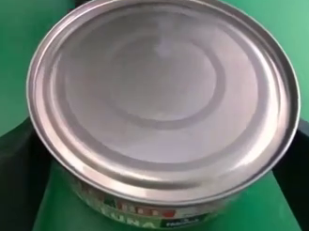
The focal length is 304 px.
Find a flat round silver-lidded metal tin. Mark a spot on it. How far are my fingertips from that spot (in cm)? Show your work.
Where the fingertips would meet: pixel (159, 125), depth ≈ 10.9 cm
Flat round silver-lidded metal tin: pixel (162, 97), depth ≈ 8.8 cm
Ahead = object depth − fingertip depth = 8.8 − 10.9 = -2.1 cm
Right of the fingertips ≈ -0.1 cm
Down from the fingertips ≈ -1.2 cm
Straight-line distance = √(ahead² + right² + down²) = √((-2.1)² + (-0.1)² + (-1.2)²) = 2.4 cm
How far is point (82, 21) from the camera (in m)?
0.104
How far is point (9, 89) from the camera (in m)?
0.133
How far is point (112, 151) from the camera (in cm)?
7.8
